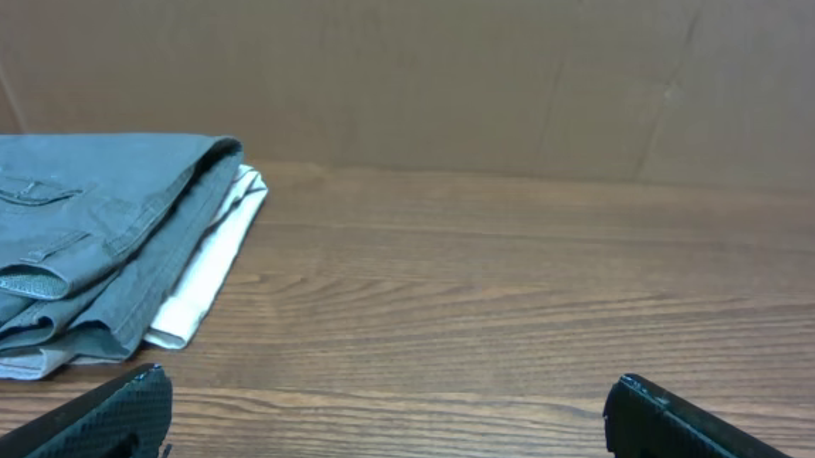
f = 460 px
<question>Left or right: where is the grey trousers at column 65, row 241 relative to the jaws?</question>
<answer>left</answer>
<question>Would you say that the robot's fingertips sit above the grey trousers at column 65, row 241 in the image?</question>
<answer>no</answer>
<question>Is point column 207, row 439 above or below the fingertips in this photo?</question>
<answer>below</answer>
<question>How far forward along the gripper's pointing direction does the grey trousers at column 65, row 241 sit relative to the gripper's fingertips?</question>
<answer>about 18.3 centimeters</answer>
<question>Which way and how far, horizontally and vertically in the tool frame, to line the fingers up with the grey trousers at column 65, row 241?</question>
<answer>left: 20.6 centimeters, down: 6.2 centimeters</answer>
